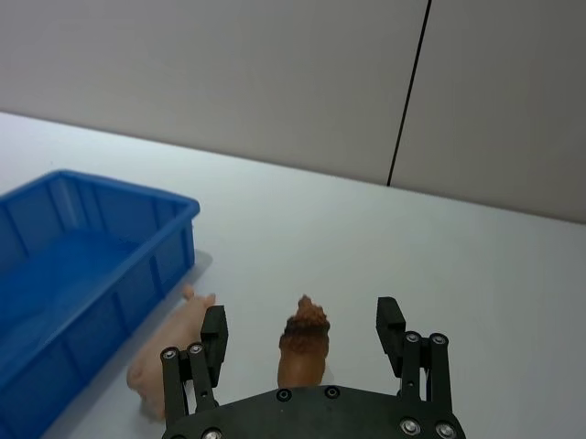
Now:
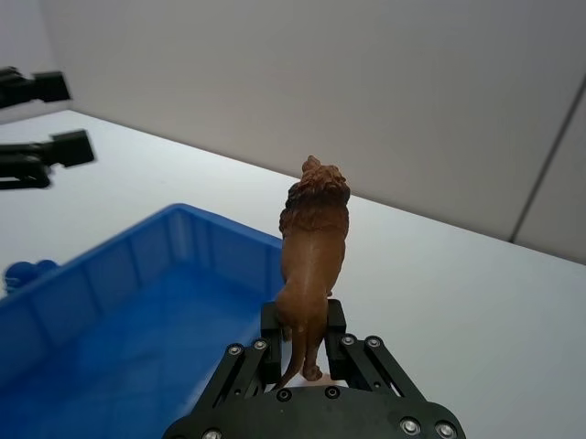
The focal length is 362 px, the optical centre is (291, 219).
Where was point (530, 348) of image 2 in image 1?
[393, 263]
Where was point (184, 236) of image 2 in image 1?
[71, 203]
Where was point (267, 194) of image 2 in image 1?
[165, 165]
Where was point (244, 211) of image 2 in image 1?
[141, 182]
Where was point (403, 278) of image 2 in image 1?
[290, 222]
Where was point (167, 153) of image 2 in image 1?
[57, 136]
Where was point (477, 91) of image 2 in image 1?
[340, 51]
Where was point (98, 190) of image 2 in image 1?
out of view
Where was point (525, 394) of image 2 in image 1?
[385, 295]
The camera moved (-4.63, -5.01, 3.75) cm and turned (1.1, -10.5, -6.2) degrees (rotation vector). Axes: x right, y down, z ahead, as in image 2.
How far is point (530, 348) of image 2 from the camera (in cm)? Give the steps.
In image 1: (393, 263)
Lens distortion: small
With the camera's turn undone = (393, 263) rotated by (-1.1, 10.5, 6.2) degrees = (463, 289)
Disparity in x = 463 − 530 = -67 px
Pixels from centre = 463 − 291 = 172 px
Depth = (focal length × move right − pixels from centre × move ahead) / disparity = (362 × (-4.63) − 172 × 3.75) / (-67) = (-1676.06 − 645) / (-67) = -2321.06 / (-67) = 34.6 cm
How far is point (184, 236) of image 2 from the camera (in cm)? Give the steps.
In image 1: (71, 203)
Lens distortion: small
With the camera's turn undone = (71, 203) rotated by (-1.1, 10.5, 6.2) degrees = (156, 193)
Disparity in y = 193 − 236 = -43 px
Pixels from centre = 193 − 219 = -26 px
Depth = (focal length × move down − pixels from centre × move ahead) / disparity = (362 × (-5.01) − (-26) × 3.75) / (-43) = (-1813.62 − (-97.5)) / (-43) = -1716.12 / (-43) = 39.9 cm
